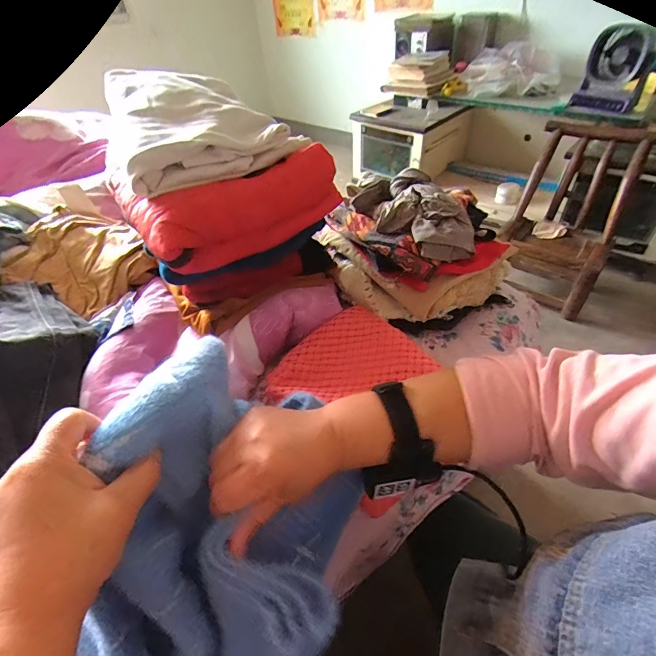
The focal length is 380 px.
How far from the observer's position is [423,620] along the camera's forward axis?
0.594 meters

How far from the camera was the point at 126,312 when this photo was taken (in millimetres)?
563

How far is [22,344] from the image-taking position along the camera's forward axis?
1.490 feet

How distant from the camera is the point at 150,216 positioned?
40.0cm

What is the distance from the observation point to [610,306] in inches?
54.04

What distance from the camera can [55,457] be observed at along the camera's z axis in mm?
207

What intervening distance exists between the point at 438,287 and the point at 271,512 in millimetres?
361

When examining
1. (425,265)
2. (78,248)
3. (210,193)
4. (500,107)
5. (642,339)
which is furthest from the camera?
(500,107)

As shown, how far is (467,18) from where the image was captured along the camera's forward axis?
65.00 inches

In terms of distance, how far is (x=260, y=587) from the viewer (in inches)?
9.16

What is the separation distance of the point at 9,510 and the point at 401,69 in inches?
69.57

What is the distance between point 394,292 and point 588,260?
106.0 centimetres

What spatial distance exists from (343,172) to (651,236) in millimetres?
1579

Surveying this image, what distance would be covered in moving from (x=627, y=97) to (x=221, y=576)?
170.7 cm

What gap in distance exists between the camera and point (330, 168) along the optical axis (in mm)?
468

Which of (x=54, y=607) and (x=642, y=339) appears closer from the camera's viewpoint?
(x=54, y=607)

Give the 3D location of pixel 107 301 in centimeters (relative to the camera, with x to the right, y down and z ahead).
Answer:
(-35.9, -4.3, 62.7)

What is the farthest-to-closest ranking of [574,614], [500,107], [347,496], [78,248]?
[500,107] > [78,248] > [347,496] > [574,614]

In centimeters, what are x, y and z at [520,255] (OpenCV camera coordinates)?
(67.0, -25.3, 128.9)

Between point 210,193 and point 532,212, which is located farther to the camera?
point 532,212

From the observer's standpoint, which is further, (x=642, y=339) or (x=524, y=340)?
(x=642, y=339)

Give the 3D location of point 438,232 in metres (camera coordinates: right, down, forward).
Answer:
(0.149, -0.127, 0.501)

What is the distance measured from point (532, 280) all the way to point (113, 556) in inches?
56.43
